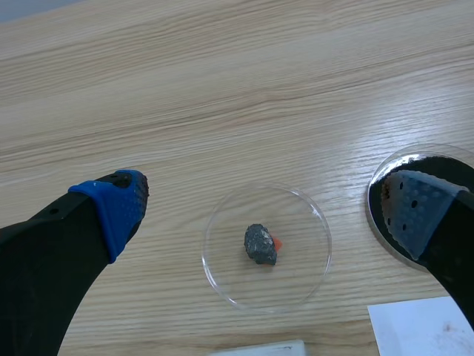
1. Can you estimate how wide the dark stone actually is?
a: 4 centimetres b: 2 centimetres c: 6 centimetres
b
